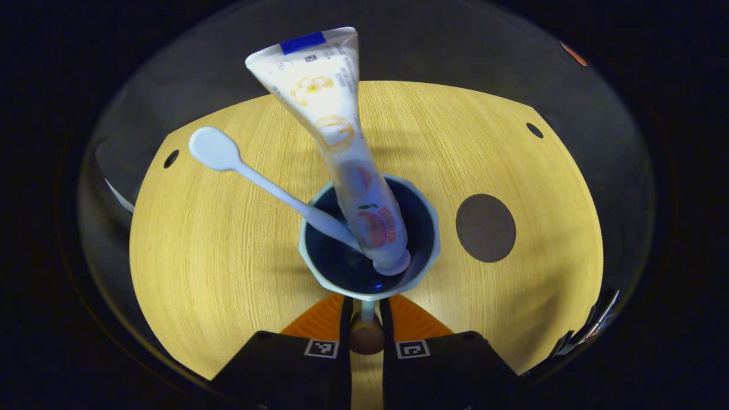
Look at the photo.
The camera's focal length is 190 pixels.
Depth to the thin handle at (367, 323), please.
The camera is 9.4 centimetres from the thin handle at (367, 323).
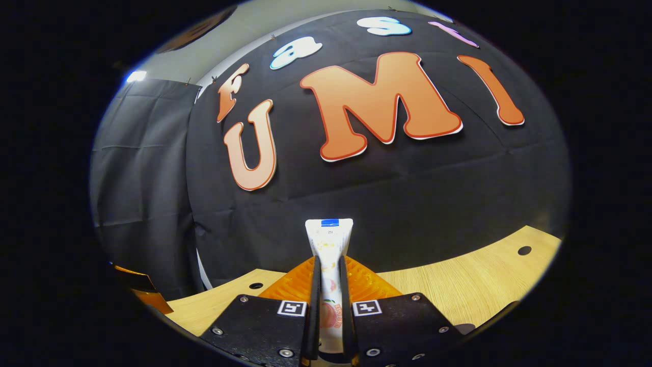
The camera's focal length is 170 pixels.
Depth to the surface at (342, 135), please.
The camera is 37.1 centimetres from the surface at (342, 135).
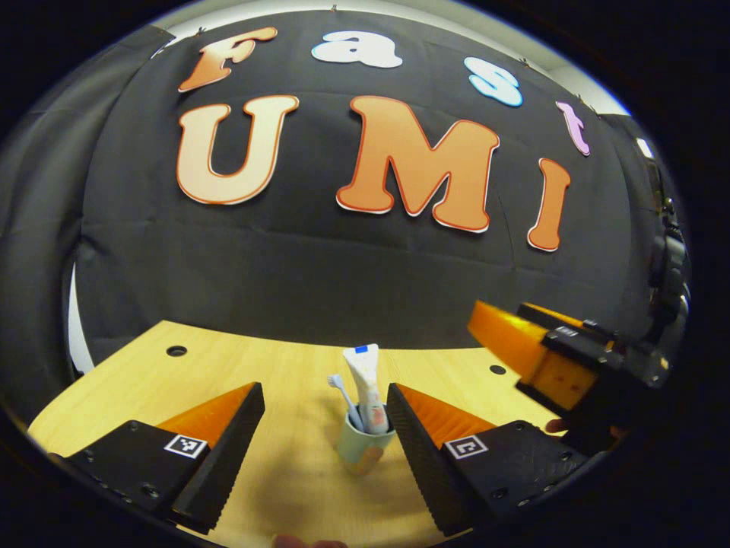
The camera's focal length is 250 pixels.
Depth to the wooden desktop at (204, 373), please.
The camera is 40.7 centimetres from the wooden desktop at (204, 373).
